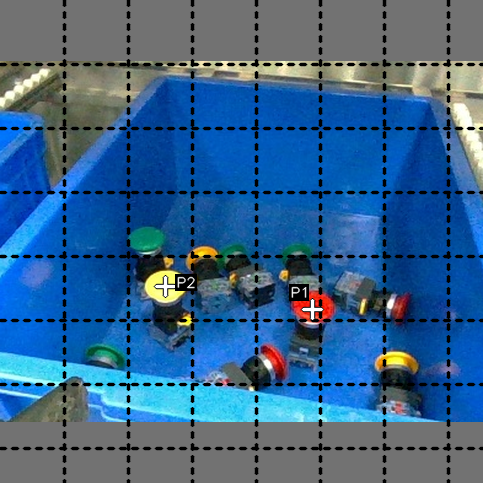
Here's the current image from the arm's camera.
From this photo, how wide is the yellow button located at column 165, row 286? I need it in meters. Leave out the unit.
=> 0.041
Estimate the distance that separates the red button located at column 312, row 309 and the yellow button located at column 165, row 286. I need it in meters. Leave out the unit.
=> 0.139
